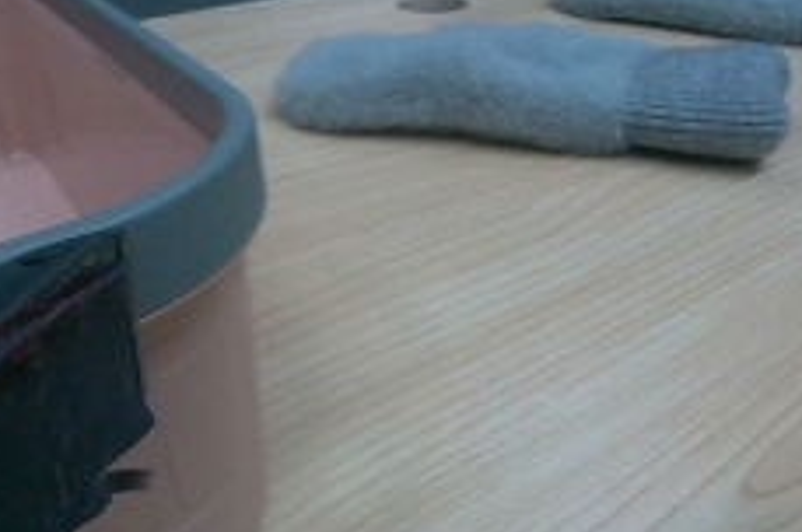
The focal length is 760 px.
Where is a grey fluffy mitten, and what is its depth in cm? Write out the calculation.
Position in the image: (551, 89)
Edge pixels: (290, 65), (785, 108)
Size in pixels = sqrt((785 - 290)^2 + (108 - 65)^2) = 497 px
Real size: about 21.6 cm
Depth = focal length * real size / size in pixels = 760 * 21.6 / 497 = 33.0 cm
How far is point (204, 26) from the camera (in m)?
0.50
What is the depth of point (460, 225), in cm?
27.3
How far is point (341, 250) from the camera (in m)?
0.26
